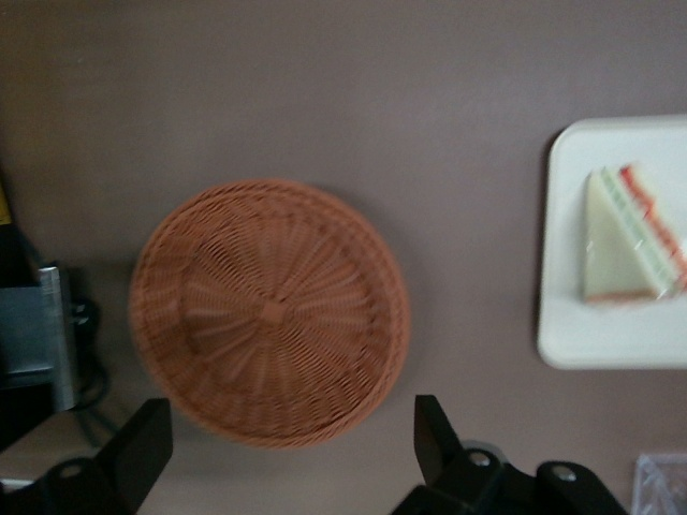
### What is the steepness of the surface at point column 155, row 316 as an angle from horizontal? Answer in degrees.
63°

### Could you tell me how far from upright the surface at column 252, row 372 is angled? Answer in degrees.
88°

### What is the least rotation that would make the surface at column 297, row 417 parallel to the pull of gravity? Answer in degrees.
37°

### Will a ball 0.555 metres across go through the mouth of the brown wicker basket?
No

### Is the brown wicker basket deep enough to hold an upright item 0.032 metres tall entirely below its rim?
Yes

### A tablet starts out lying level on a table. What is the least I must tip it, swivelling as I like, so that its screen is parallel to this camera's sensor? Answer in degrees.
12°

